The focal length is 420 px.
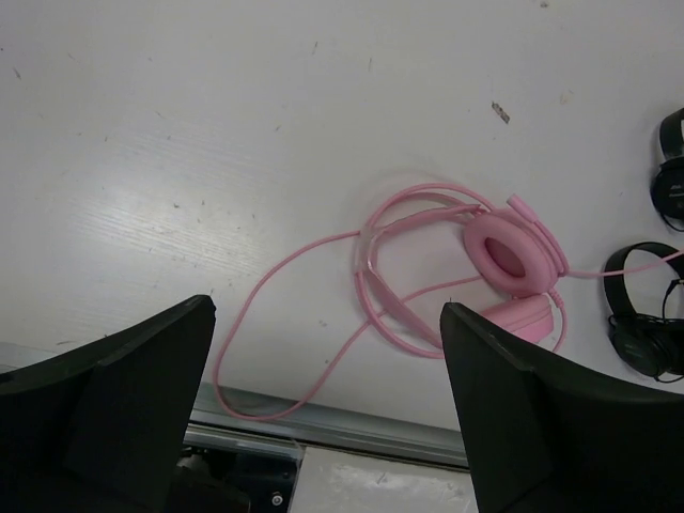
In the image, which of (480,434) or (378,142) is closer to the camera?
(480,434)

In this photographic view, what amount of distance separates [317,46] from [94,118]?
9.49 inches

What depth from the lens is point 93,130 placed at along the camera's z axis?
39.8 centimetres

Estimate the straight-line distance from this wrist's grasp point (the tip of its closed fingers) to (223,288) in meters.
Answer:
0.296

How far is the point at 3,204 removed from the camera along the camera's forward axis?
1.231 ft

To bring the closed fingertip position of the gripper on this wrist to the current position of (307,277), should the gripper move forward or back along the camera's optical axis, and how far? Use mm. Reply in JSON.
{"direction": "forward", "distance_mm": 295}

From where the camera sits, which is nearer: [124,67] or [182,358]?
[182,358]

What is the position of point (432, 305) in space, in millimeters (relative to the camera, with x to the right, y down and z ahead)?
(103, 51, 480)

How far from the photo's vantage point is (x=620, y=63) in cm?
57.1

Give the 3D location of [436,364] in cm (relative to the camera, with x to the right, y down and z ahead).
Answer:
(10.8, 11.9, 47.8)

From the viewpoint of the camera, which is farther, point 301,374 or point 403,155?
point 403,155

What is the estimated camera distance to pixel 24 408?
2.49 inches

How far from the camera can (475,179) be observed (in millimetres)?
502

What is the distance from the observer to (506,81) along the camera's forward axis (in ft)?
1.710

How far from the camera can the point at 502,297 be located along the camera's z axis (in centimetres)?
50.2

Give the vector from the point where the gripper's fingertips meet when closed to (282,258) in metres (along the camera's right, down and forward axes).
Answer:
(-0.056, -0.019, 0.290)

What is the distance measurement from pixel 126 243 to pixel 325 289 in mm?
201

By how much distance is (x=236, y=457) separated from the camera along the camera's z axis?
0.411 meters

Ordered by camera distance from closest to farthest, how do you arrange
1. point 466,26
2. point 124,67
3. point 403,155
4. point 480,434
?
point 480,434 < point 124,67 < point 403,155 < point 466,26

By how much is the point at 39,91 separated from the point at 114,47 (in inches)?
3.19

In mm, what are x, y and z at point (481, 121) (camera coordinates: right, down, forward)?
(170, -169, 509)

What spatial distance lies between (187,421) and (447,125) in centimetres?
45.9

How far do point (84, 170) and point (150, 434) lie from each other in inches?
14.68

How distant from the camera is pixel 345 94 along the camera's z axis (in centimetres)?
46.6

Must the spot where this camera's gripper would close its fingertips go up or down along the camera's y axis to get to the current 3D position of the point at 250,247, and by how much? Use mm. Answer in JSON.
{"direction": "up", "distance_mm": 30}

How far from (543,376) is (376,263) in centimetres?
38.7

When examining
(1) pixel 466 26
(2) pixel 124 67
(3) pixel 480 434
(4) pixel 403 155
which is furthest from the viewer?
(1) pixel 466 26
